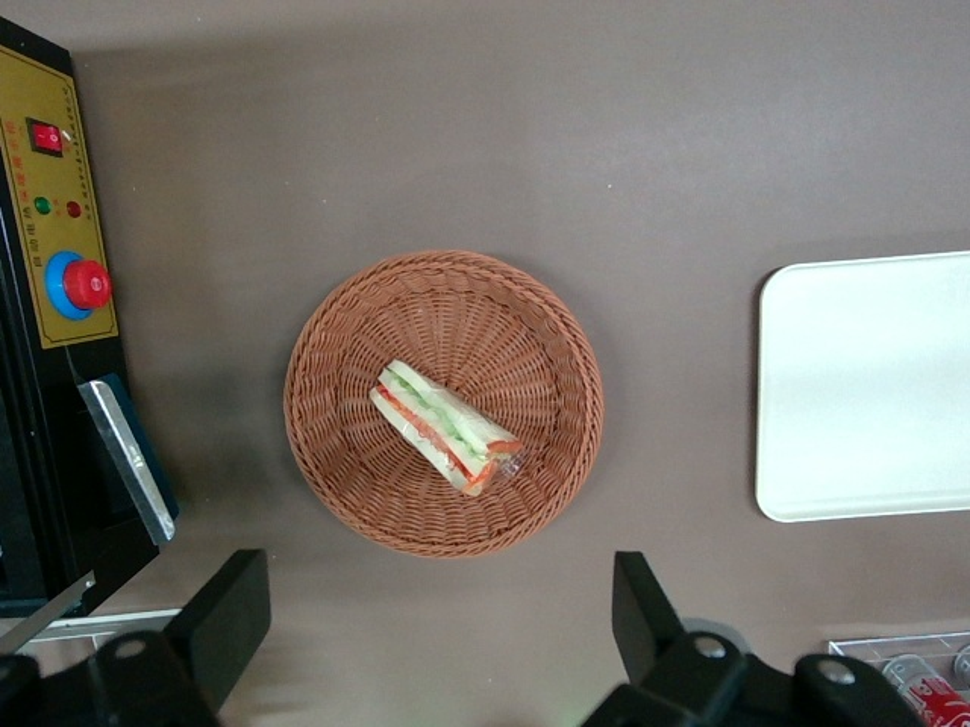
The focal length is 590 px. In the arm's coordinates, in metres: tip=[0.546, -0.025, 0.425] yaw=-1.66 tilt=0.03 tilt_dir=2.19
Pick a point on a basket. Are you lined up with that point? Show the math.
Basket: pixel (482, 329)
Going straight down, the gripper lands at: (484, 346)
Error right in the picture ≈ -0.001 m
Error up in the picture ≈ 0.016 m
Picture right, in the arm's axes = (cos(yaw), sin(yaw)) = (cos(-1.66), sin(-1.66)) = (-0.089, -0.996)
Picture up, in the arm's axes = (-sin(yaw), cos(yaw)) = (0.996, -0.089)
Move = error right · picture right + error up · picture up = -0.001 · (-0.089, -0.996) + 0.016 · (0.996, -0.089) = (0.016, 0.000) m
Target = tip + move = (0.546, -0.025) + (0.016, 0.000) = (0.562, -0.025) m
Distance to move = √(0.016² + 0.000²) = 0.016 m
Lined up (within 0.02 m)? 0.016 < 0.02, so yes
